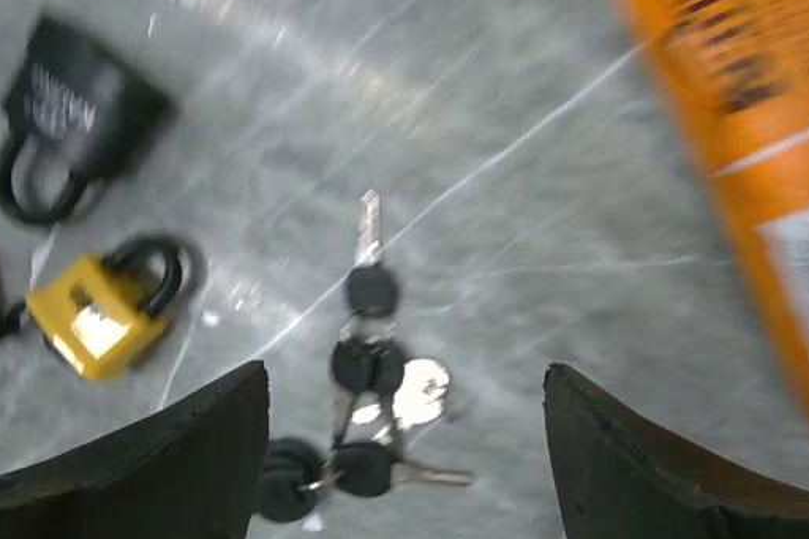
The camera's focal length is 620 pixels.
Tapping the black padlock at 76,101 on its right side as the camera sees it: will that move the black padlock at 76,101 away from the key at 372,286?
Yes.

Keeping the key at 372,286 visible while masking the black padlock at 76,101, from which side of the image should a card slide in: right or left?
Left.

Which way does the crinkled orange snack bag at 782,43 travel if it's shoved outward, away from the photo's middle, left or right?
Right.

